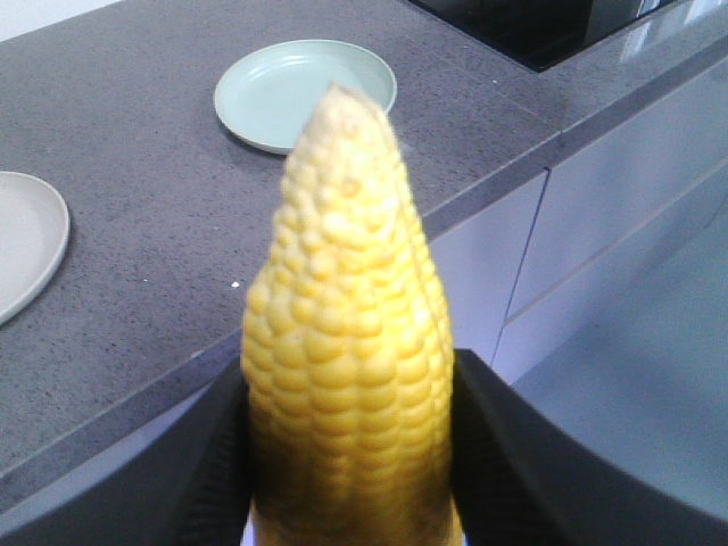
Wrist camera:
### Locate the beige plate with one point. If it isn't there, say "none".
(23, 240)

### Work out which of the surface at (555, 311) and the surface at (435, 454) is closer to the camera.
surface at (435, 454)

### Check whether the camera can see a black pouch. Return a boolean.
false

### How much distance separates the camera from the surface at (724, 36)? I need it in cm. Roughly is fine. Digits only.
71

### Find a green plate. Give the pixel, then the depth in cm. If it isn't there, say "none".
(300, 90), 64 cm

